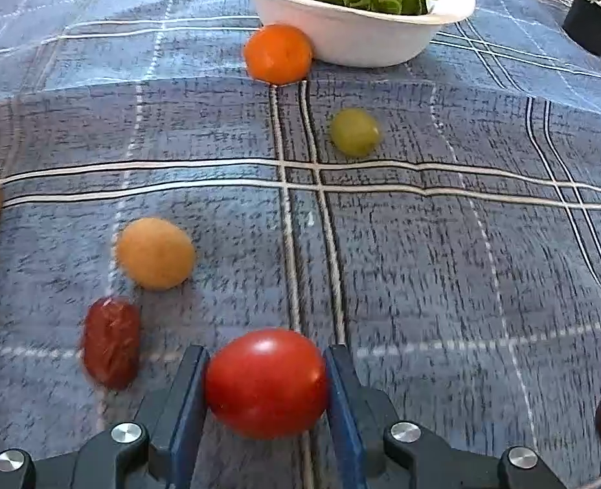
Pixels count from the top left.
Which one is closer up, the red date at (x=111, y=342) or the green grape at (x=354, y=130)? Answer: The red date
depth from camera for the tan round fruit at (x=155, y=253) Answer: ~12.7 cm
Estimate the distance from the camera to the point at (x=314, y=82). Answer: ~20.1 cm
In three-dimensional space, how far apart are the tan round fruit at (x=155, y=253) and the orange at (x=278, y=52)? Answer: ~11.8 cm
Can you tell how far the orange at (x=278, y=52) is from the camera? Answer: ~18.1 cm
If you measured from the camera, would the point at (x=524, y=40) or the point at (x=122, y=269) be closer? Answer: The point at (x=122, y=269)
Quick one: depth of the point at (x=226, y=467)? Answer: ~11.1 cm
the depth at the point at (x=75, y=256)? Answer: ~14.1 cm
